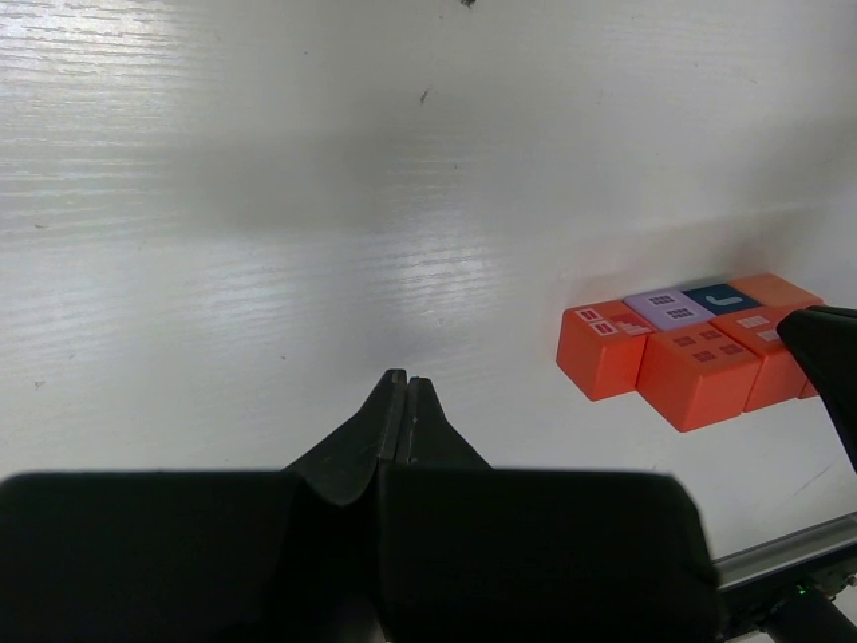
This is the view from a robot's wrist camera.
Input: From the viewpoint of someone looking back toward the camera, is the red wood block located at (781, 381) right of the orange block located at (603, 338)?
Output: no
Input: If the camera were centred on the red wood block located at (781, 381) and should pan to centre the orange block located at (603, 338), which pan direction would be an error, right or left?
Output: right
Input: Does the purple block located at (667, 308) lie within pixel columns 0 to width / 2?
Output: no
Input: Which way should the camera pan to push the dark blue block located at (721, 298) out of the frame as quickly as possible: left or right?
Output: left
